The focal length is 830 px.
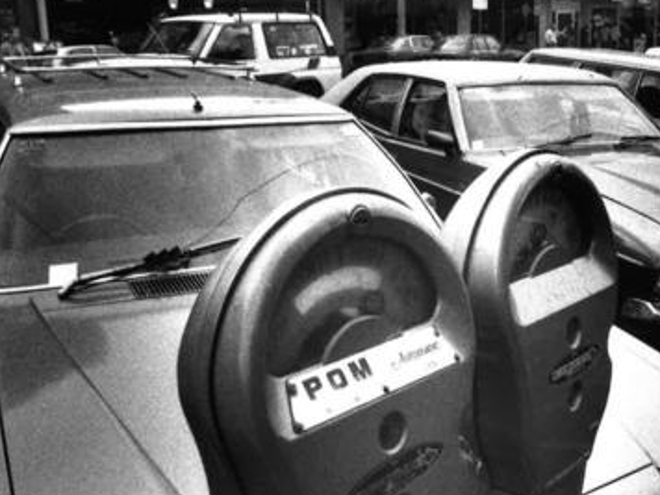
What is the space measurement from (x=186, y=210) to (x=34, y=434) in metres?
1.10

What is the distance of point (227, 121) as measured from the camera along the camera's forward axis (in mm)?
3103

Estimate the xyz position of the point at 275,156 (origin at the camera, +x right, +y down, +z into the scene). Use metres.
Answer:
(-0.20, -0.34, 3.12)

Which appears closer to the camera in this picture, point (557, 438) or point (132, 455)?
point (557, 438)

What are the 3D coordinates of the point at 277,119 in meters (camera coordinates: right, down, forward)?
(-0.19, -0.48, 3.18)

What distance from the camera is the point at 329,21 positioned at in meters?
25.1

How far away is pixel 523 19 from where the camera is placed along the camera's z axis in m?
34.5

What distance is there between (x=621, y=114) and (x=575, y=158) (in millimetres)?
845

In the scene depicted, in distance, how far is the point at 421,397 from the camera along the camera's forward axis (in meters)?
1.14

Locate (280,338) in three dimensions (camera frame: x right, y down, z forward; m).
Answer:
(-0.06, 0.11, 1.05)

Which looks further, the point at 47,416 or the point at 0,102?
the point at 0,102

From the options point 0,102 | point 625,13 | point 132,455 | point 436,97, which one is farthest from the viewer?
point 625,13

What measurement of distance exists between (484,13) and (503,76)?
29.5 metres

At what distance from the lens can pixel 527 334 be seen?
131 cm

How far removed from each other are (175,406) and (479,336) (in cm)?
94

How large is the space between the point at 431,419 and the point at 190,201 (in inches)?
74.2

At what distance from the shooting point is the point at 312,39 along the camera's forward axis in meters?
12.5

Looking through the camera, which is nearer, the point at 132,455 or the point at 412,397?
the point at 412,397

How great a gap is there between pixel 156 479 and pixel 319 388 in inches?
32.7

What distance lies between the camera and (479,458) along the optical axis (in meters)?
1.44

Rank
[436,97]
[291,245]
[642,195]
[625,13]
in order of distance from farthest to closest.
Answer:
[625,13]
[436,97]
[642,195]
[291,245]

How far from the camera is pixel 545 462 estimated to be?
1.39 metres

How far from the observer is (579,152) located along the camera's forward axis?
492 cm
